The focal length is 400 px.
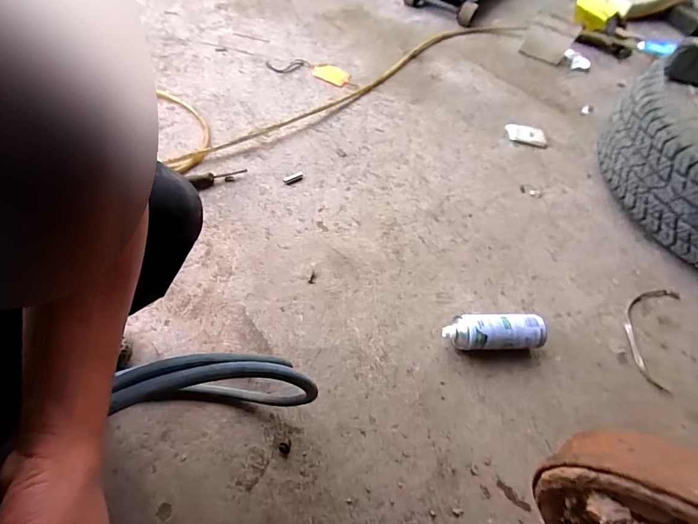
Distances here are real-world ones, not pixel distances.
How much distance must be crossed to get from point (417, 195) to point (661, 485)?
0.68 metres

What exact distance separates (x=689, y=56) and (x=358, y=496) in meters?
1.09

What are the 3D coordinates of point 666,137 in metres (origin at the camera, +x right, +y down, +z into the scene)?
(0.652, -0.259, 0.909)

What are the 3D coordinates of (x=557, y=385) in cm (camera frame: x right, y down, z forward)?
(37.9, 22.8, 78.8)

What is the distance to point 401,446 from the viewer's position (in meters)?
0.68

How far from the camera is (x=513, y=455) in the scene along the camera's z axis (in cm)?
70.7

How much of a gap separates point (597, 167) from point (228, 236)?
0.95 metres

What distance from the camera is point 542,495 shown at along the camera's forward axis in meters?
0.59

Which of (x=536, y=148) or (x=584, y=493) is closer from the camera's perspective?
(x=584, y=493)

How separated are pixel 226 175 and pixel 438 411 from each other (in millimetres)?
658

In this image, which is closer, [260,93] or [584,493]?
[584,493]

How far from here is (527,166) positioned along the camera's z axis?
1.10 metres

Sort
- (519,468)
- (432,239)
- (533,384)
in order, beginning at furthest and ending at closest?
(432,239) > (533,384) > (519,468)

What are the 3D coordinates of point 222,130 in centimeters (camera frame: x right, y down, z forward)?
(-32.4, -33.6, 100.1)

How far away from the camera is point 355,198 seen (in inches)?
37.53

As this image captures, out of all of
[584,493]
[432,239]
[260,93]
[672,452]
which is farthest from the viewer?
[260,93]

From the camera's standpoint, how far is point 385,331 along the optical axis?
784 millimetres

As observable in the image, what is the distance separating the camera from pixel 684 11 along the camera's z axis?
1508 mm

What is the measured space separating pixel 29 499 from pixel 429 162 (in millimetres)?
1006

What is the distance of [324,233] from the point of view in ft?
2.91

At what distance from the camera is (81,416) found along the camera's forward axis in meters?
0.26

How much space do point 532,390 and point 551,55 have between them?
107.0 cm

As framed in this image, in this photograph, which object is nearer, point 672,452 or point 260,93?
point 672,452
